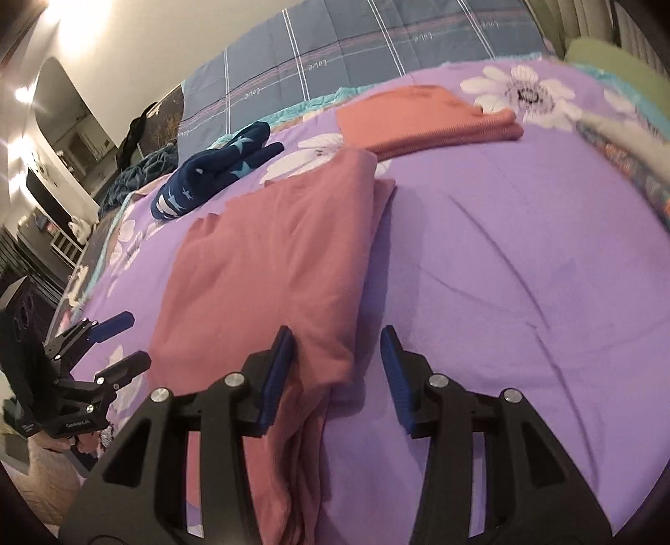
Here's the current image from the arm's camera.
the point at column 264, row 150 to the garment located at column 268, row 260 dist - 33.7 cm
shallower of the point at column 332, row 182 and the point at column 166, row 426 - the point at column 166, row 426
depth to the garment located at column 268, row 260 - 17.8 cm
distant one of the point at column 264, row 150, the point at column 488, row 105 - the point at column 264, row 150
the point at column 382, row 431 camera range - 9.1 cm
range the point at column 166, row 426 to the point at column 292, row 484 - 6.8 cm
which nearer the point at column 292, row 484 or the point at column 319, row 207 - the point at column 292, row 484
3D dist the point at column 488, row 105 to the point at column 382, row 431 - 43.0 cm
